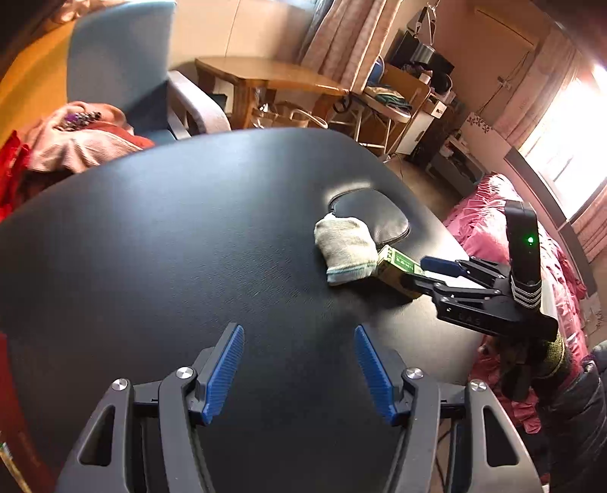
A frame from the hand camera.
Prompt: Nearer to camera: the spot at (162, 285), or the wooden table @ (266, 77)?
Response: The spot at (162, 285) is in front.

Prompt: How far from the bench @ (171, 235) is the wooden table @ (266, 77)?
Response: Somewhere around 69 cm.

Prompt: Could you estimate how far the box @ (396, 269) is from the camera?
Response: Roughly 26 cm from the viewpoint.

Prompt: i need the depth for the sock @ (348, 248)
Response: Maybe 24 cm.

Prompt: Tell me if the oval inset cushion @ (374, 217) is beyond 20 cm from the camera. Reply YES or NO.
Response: YES

